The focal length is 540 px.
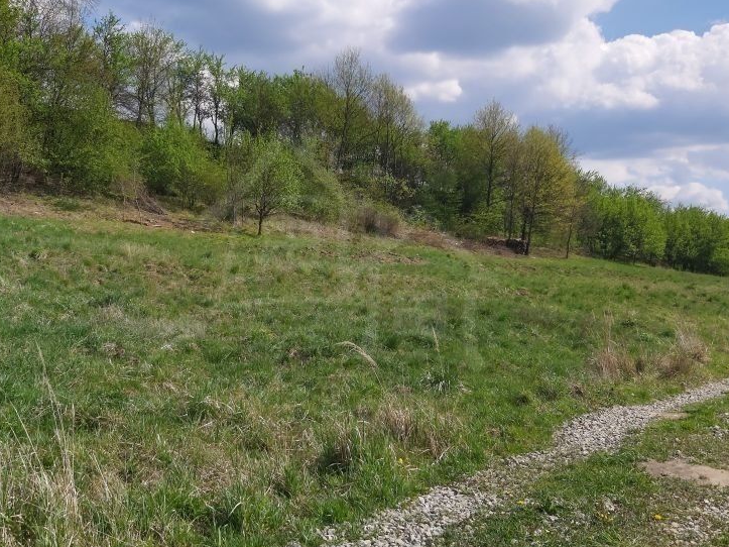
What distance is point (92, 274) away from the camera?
15979mm

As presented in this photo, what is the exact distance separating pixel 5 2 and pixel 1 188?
11.0 metres

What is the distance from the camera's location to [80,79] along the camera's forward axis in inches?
1362

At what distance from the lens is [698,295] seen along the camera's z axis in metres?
32.1

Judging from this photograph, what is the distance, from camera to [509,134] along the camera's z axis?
194 feet

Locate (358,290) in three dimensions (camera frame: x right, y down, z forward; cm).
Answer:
(-27, 60, 2048)

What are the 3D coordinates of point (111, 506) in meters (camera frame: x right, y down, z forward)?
(-2.37, 2.17, 5.01)

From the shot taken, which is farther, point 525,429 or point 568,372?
point 568,372

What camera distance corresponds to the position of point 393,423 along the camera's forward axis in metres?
8.08

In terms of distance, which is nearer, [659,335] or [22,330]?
[22,330]

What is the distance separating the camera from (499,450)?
27.2ft

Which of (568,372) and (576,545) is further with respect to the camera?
(568,372)

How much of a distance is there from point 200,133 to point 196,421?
47.5m

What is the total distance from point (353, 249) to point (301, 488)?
23.9m

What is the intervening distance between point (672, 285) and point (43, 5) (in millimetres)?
46375

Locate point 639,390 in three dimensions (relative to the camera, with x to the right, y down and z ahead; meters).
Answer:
(6.03, 2.54, 12.53)

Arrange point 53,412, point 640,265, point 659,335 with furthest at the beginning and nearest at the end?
point 640,265 > point 659,335 > point 53,412

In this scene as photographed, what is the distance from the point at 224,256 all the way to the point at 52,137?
2120 centimetres

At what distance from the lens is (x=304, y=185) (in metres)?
41.9

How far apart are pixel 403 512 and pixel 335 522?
33.1 inches

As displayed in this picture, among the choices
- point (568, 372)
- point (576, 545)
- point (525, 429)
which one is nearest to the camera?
point (576, 545)

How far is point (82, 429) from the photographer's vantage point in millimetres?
6962

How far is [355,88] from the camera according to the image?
56.9m
